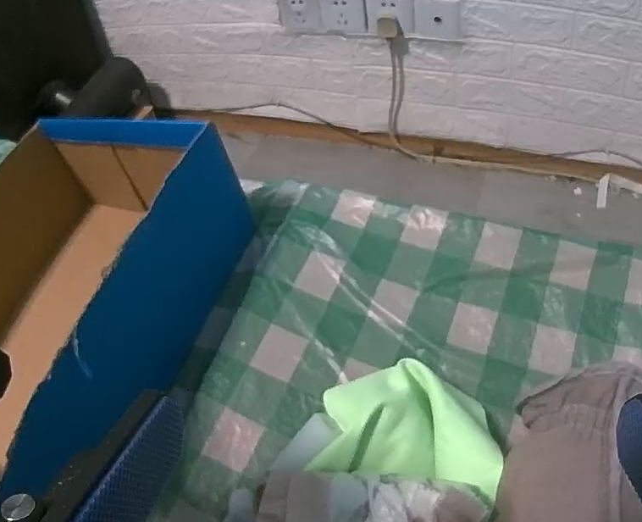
The distance between the lens and pixel x=585, y=94 is 772 millimetres.
The distance between the lens and pixel x=604, y=156 is 848 millimetres.
The nearer to the camera, of pixel x=67, y=319 and pixel x=567, y=469, is pixel x=567, y=469.
In camera coordinates, pixel x=78, y=519 has a depth of 70 millimetres.
In camera coordinates, pixel x=41, y=454 has a depth of 241 millimetres.
The distance between the lens and pixel x=472, y=371 is 338 millimetres.
